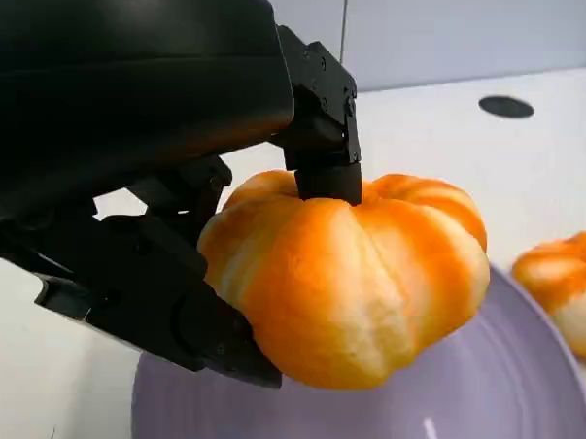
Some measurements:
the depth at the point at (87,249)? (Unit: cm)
about 7.3 cm
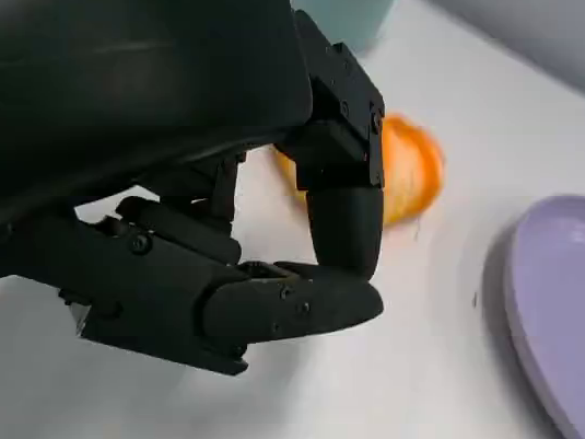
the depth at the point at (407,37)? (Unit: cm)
about 34.8 cm
